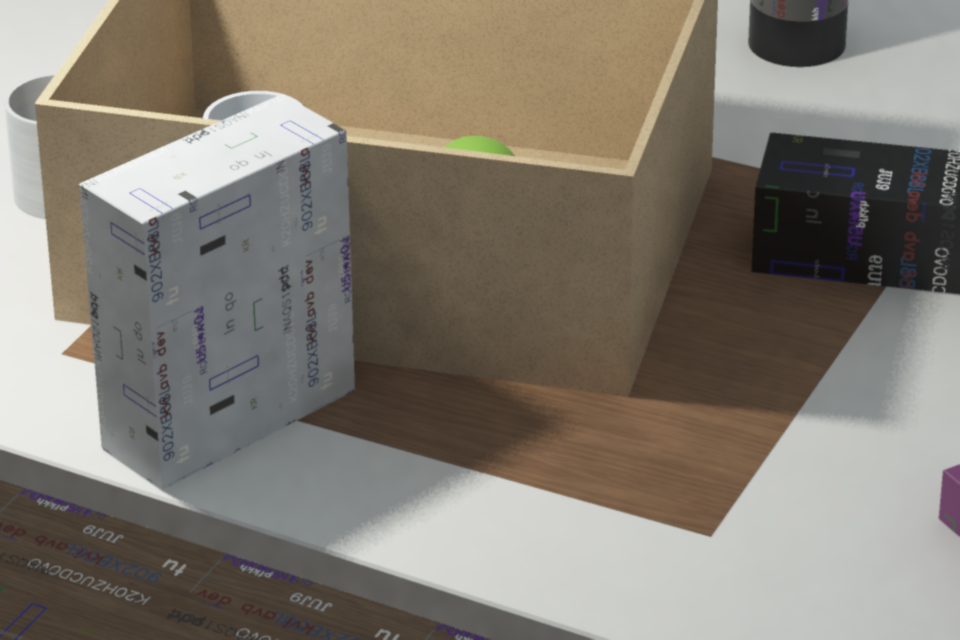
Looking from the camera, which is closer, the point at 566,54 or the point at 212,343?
the point at 212,343

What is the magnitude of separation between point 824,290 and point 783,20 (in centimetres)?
32.1

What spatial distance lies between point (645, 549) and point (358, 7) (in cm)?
55.6

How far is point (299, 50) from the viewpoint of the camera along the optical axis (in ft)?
8.12

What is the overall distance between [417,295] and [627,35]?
12.11 inches

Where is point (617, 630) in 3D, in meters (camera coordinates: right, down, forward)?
(0.082, 0.186, 2.006)

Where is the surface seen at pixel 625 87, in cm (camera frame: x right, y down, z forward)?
(10.5, -16.8, 242.4)

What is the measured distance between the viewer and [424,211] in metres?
2.17

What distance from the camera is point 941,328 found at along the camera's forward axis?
2276mm

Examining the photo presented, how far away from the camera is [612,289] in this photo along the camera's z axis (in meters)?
2.17

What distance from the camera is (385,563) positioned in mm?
2062

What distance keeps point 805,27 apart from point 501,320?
0.48m

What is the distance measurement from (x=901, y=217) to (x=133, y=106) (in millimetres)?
547

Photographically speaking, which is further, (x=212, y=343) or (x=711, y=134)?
(x=711, y=134)

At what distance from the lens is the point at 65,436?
7.140 feet

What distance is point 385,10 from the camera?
243.7cm

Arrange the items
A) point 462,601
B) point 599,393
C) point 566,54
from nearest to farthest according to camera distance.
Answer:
point 462,601 < point 599,393 < point 566,54

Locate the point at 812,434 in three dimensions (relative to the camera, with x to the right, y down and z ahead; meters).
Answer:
(0.216, 0.074, 2.174)

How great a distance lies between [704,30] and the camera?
2330 millimetres

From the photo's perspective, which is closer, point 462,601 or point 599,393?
point 462,601

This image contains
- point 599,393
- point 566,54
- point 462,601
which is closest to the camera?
point 462,601

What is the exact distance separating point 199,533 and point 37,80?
0.45 meters

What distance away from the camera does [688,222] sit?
237.3 cm
